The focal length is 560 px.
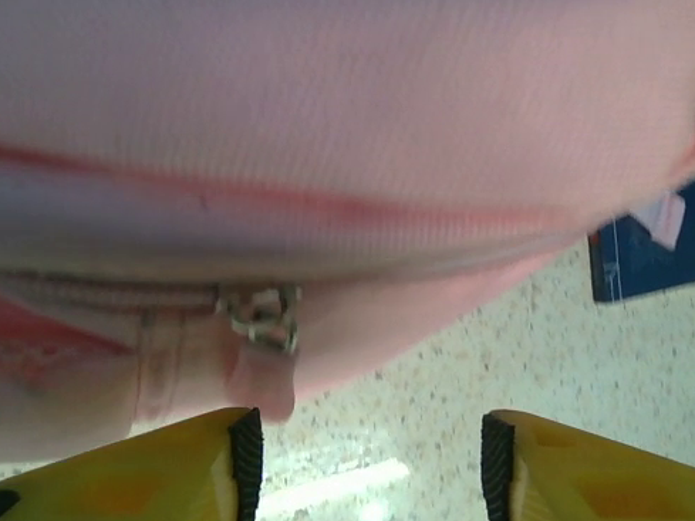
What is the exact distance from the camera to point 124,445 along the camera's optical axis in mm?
78

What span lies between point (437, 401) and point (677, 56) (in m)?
0.194

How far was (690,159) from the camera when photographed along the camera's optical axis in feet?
0.240

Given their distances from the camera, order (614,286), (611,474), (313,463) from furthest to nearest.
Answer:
(614,286)
(313,463)
(611,474)

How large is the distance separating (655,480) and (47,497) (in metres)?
0.072

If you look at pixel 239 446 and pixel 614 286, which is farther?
pixel 614 286

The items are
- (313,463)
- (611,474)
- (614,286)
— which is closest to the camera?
(611,474)

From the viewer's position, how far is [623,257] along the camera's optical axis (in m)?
0.272

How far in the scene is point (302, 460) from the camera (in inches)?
8.51

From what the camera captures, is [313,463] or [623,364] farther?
[623,364]

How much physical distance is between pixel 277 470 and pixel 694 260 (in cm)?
24.1

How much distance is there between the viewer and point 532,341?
259 millimetres

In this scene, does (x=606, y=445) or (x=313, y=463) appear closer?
(x=606, y=445)

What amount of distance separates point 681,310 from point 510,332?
4.73 inches

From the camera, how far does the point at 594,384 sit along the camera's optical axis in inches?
10.87

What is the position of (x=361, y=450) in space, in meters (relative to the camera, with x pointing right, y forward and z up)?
(0.006, 0.226, -0.076)

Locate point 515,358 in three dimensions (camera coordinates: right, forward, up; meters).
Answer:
(0.078, 0.256, -0.045)

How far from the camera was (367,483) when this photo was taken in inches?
8.96

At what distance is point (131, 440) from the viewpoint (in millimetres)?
79

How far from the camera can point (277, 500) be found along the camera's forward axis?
8.38 inches

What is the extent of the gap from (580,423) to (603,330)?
48mm

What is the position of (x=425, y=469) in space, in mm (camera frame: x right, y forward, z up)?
(33, 238, -89)

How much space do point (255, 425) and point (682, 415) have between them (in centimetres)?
29.9
